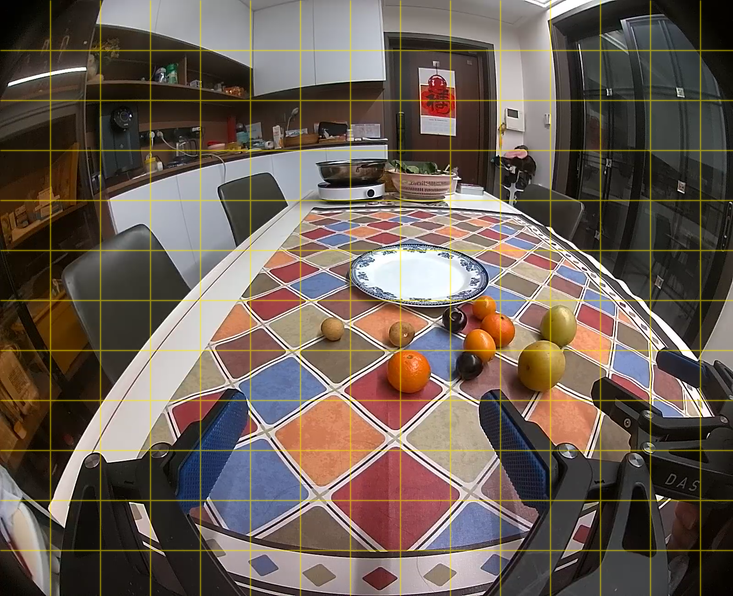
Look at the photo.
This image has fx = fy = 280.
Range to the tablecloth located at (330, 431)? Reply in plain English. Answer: The depth is 8.6 inches.
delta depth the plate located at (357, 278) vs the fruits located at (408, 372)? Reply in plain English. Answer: That's about 7.3 inches.
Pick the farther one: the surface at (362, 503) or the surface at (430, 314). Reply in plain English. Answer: The surface at (430, 314).
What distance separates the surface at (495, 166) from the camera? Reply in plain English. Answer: The camera is 80.8 inches from the surface at (495, 166).
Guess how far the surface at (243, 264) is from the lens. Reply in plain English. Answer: Somewhere near 20.5 inches.
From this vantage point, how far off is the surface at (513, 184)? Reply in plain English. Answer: 74.9 inches, roughly.
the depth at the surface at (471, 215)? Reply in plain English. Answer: Close to 31.4 inches.
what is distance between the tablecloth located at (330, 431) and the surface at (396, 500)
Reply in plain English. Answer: About 3.2 inches.
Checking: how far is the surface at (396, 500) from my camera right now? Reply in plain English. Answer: Its depth is about 6.5 inches.
